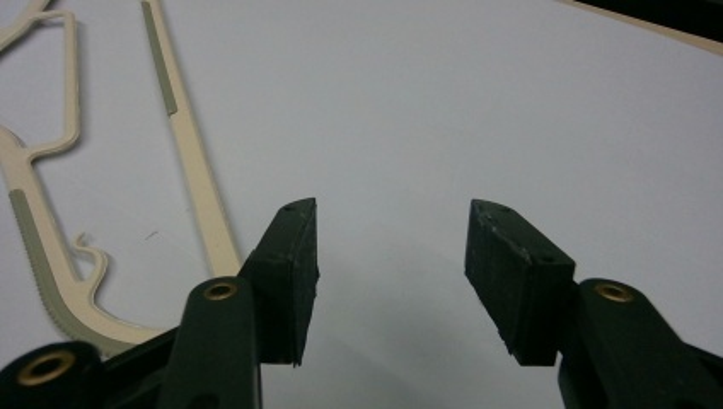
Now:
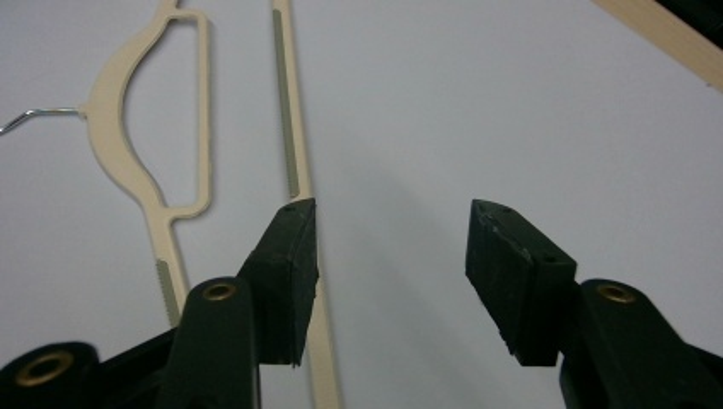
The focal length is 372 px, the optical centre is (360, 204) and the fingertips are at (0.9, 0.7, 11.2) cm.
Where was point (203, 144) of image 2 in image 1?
[71, 98]
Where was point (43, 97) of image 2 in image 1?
out of view
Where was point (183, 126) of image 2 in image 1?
[48, 90]
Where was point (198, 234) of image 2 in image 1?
[64, 164]
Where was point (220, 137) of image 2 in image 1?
[90, 92]
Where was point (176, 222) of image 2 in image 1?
[38, 160]
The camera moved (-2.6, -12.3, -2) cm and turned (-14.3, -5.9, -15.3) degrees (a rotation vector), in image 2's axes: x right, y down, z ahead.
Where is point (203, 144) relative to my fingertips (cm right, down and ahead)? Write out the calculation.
In image 1: (71, 98)
Lens distortion: small
Without the rotation = (71, 98) rotated by (14.3, 5.9, 15.3) degrees = (146, -75)
Shift in y = -75 - 144 = -219 px
Pixels from centre = -75 - 204 = -279 px
Depth = (focal length * move down - pixels from centre * move ahead) / shift = (372 * (-12.3) - (-279) * (-2)) / (-219) = (-4575.6 - 558) / (-219) = -5133.6 / (-219) = 23.4 cm
Right of the camera = (x - centre x) * depth / focal length = (203 - 360) * 23.4 / 372 = -9.9 cm
Down from the camera = (y - centre y) * depth / focal length = (144 - 204) * 23.4 / 372 = -3.8 cm
Offset = (right, down, depth) - fingertips = (-9.9, -3.8, 23.4) - (0.9, 0.7, 11.2) = (-10.8, -4.5, 12.2) cm
Would closing now pinch that exact spot? no
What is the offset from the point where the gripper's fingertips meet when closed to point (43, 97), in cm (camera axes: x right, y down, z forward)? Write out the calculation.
In image 1: out of view, so can't triangulate
Depth: about 23.4 cm
Right of the camera: about -20.2 cm
Down from the camera: about -6.8 cm
Offset = (right, down, depth) - fingertips = (-20.2, -6.8, 23.4) - (0.9, 0.7, 11.2) = (-21.1, -7.5, 12.2) cm
Would closing now pinch that exact spot? no
